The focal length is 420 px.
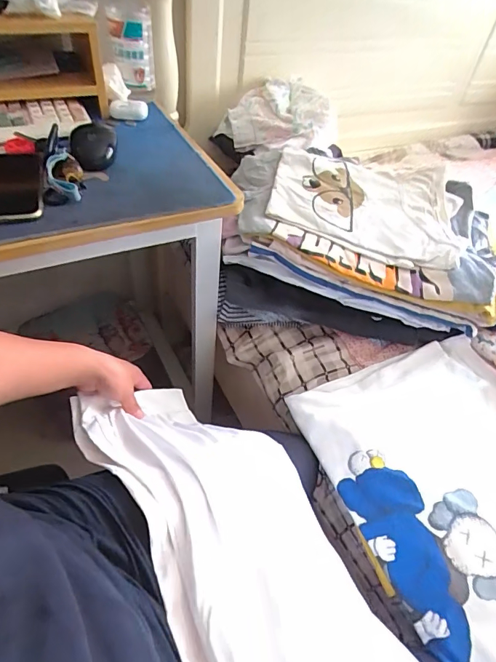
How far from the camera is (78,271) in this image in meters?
0.991

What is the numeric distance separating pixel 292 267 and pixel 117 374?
29.0 cm

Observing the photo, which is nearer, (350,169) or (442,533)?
(442,533)

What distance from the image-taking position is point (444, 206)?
2.371 ft

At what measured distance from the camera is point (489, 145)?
1331 mm

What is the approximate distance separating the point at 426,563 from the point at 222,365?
52.6cm

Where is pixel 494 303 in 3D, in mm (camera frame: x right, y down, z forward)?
(365, -40, 623)

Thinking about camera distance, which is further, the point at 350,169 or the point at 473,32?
the point at 473,32

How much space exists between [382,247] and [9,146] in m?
0.543

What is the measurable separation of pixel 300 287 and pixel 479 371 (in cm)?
30.8

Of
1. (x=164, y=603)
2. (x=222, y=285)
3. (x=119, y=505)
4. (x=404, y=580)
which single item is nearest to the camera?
(x=164, y=603)

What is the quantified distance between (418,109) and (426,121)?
0.044 m

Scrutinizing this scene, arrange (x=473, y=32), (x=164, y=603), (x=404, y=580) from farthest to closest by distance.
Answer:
(x=473, y=32)
(x=404, y=580)
(x=164, y=603)

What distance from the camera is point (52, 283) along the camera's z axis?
3.340 ft

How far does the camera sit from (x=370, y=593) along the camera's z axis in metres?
0.552

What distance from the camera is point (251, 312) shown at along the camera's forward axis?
26.46 inches

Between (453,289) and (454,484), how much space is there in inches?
10.78

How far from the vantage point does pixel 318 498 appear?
60.4 cm

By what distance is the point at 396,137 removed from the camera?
1.150 metres

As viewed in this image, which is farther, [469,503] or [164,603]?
[469,503]

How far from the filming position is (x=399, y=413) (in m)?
0.598

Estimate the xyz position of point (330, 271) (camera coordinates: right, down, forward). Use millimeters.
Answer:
(123, -89, 629)

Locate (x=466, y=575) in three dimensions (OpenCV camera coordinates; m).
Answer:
(0.245, 0.274, 0.472)
